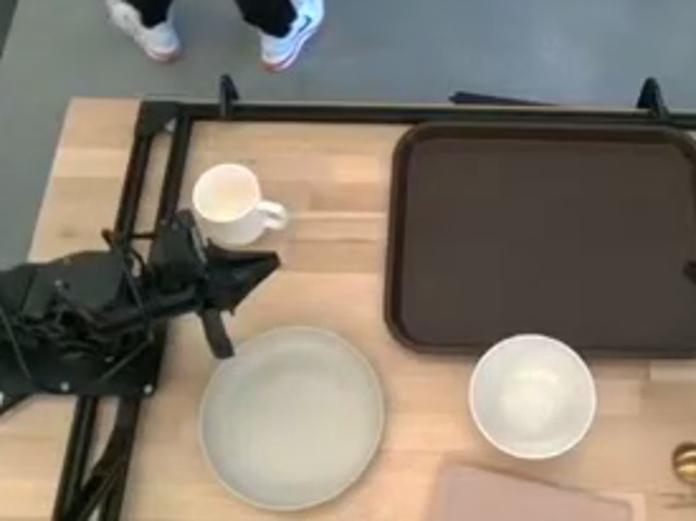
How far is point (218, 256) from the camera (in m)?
0.895
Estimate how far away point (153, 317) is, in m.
0.868
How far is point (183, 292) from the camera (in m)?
0.856
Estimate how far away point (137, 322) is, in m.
0.865
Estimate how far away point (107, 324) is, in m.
0.852
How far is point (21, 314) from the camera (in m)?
0.839
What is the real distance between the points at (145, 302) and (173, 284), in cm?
4.2
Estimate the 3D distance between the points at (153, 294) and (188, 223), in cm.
9.6
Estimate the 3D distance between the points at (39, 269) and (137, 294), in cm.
11.0
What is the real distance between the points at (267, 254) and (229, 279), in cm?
5.7
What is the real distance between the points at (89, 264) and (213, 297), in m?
0.131
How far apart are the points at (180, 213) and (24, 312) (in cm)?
19.0
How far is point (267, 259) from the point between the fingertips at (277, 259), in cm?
1.1
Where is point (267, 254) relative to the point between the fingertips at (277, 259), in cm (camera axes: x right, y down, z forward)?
-1.0, -0.6, -0.5
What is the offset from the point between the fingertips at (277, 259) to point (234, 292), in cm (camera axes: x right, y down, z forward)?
-4.5, 3.7, -1.6
